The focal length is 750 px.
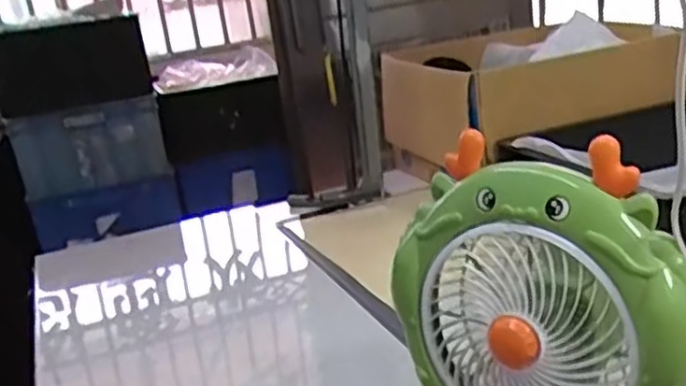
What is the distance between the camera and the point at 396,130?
1.376 metres

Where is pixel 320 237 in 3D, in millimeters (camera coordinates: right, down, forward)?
(-41, 80, 1339)

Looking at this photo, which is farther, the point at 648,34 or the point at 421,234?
the point at 648,34

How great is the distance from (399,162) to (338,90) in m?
0.260

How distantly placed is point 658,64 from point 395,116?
1.599 feet

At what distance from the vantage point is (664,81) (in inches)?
53.45

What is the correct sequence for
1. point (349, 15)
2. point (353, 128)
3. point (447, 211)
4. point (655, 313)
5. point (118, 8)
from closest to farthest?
point (655, 313), point (447, 211), point (349, 15), point (353, 128), point (118, 8)

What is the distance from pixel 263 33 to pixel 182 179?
0.528 m

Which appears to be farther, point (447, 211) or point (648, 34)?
point (648, 34)

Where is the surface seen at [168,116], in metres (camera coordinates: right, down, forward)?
(-0.488, -0.215, 2.120)

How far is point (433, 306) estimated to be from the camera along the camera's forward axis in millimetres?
600

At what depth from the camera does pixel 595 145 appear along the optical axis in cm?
49.0

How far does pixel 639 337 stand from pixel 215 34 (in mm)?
2070

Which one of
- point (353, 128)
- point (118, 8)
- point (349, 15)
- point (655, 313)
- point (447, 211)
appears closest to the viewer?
point (655, 313)

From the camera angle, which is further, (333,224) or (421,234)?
(333,224)

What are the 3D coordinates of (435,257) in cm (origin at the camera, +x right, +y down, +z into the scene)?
(7.2, 5.0, 57.9)

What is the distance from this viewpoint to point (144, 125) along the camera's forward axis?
7.048 feet

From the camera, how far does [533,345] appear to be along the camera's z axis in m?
0.531

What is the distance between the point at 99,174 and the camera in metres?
2.464

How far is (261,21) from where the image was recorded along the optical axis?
7.841ft

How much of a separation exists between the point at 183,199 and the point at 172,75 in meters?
0.496

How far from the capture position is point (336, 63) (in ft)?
3.873
